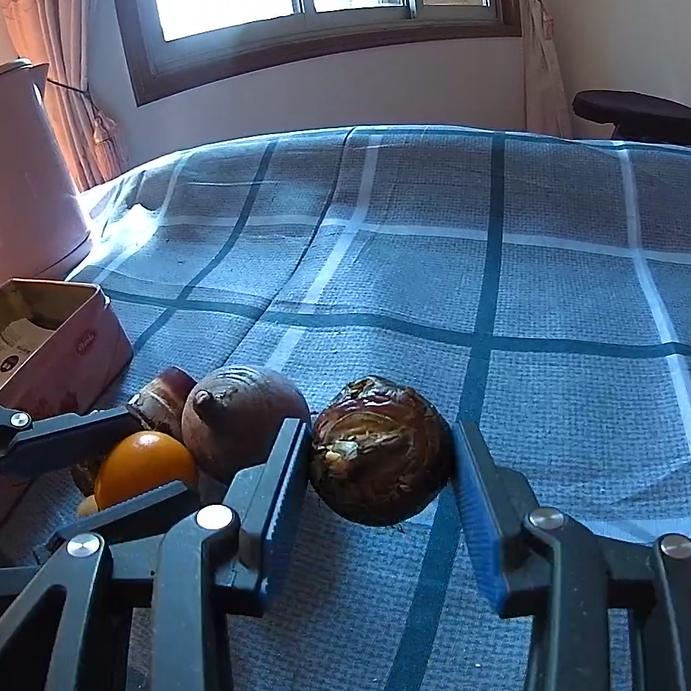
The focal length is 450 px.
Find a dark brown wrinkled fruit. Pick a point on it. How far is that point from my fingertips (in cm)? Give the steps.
Where the fingertips would meet: pixel (380, 438), depth ≈ 12.9 cm
Dark brown wrinkled fruit: pixel (380, 450), depth ≈ 10.2 cm
Forward = object depth - fingertip depth = 10.2 - 12.9 = -2.7 cm
Right of the fingertips ≈ 0.0 cm
Down from the fingertips ≈ -0.5 cm
Distance = √(forward² + right² + down²) = √((-2.7)² + 0.0² + (-0.5)²) = 2.7 cm
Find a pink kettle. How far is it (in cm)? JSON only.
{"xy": [10, 179], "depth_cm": 31.0}
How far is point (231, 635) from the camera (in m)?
0.12
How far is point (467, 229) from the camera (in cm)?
30.8
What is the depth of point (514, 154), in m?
0.32
